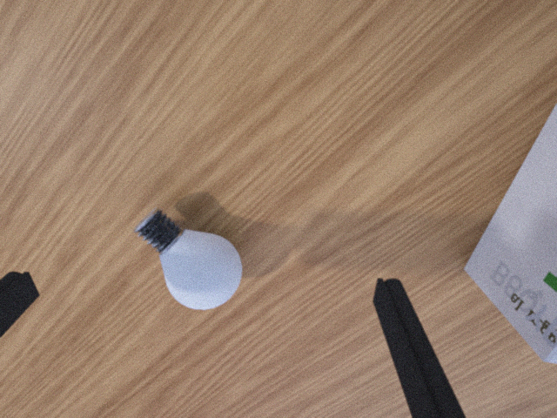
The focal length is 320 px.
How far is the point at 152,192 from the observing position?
117mm

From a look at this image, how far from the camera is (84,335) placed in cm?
14.9

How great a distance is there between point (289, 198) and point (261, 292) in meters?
0.04

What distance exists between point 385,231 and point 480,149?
0.04m

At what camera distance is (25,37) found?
9.5cm

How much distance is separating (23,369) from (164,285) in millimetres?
95

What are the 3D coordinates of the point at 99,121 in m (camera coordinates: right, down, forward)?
(-0.059, -0.029, 0.106)

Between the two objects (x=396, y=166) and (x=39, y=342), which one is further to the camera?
(x=39, y=342)

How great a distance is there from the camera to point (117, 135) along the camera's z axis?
0.11 metres

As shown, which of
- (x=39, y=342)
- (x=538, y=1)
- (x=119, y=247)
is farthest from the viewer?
(x=39, y=342)

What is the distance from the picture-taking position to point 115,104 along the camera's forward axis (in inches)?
4.08

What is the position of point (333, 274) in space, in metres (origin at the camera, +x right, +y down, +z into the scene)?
(0.023, 0.027, 0.133)

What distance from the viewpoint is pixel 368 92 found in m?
0.10

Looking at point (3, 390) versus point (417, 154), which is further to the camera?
point (3, 390)

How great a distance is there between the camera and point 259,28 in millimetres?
94

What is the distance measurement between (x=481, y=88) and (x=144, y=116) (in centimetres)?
10.9

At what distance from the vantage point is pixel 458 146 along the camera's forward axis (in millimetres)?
109
